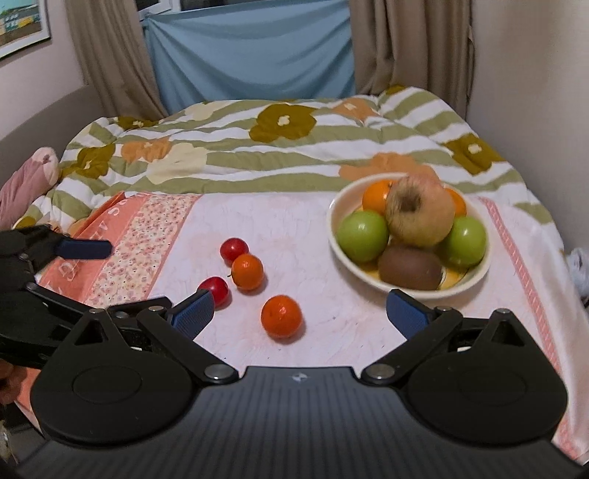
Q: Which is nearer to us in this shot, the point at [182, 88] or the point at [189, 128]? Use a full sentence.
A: Of the point at [182, 88] and the point at [189, 128], the camera is closer to the point at [189, 128].
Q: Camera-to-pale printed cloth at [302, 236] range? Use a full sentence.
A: The pale printed cloth at [302, 236] appears at a camera distance of 13.2 inches.
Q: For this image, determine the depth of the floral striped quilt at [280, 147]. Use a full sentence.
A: From the lens, the floral striped quilt at [280, 147] is about 34.1 inches away.
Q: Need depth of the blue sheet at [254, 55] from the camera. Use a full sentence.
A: From the look of it, the blue sheet at [254, 55] is 50.3 inches from the camera.
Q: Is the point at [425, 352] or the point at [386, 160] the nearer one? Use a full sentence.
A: From the camera's viewpoint, the closer of the point at [425, 352] and the point at [386, 160] is the point at [425, 352].
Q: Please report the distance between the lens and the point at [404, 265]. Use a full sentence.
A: In camera coordinates, the point at [404, 265] has a depth of 9.5 inches.
